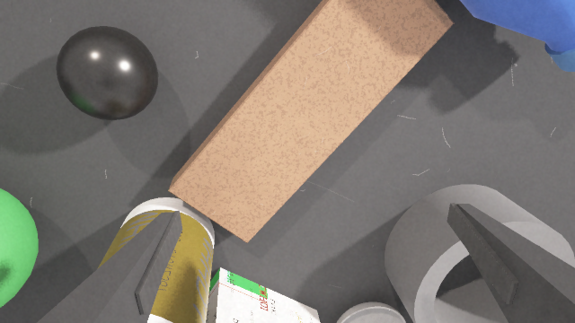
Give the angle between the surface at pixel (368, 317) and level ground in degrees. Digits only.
0
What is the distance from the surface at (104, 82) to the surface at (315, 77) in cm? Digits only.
9.7
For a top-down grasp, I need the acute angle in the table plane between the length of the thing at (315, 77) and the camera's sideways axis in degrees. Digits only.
48
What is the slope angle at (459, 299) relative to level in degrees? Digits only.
90
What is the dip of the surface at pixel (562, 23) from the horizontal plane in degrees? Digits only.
45
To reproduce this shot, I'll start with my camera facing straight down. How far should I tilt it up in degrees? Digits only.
23
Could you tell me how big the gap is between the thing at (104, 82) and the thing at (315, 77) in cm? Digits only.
3.4
